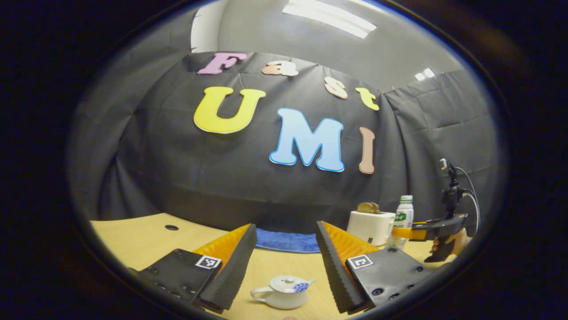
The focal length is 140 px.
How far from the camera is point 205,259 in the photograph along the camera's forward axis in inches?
2.37

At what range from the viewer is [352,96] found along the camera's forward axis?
2.890ft

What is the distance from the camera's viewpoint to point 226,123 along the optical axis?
2.045ft

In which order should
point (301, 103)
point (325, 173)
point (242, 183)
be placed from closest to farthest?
point (242, 183) < point (325, 173) < point (301, 103)

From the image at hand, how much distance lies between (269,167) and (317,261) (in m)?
0.47

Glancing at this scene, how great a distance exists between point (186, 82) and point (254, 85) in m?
0.48

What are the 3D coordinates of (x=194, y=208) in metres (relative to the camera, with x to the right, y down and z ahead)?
(-0.416, 0.235, 0.530)

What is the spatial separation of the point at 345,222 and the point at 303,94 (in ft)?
2.87

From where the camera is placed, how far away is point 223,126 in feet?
2.02

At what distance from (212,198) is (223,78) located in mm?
800

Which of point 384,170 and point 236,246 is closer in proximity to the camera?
point 236,246

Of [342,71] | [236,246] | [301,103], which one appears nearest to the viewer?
[236,246]

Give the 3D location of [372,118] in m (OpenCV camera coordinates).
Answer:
(0.663, -0.385, 0.866)

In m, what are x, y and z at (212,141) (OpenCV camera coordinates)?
(-0.340, -0.117, 0.599)

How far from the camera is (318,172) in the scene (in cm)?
66.6

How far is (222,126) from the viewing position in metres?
0.61

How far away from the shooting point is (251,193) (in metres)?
0.58

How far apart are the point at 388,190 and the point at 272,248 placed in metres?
0.79

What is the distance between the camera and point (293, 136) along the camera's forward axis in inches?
26.83

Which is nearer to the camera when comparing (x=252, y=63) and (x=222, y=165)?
(x=222, y=165)

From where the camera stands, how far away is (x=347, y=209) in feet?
2.17

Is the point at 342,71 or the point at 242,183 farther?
the point at 342,71

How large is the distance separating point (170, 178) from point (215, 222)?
0.32 metres
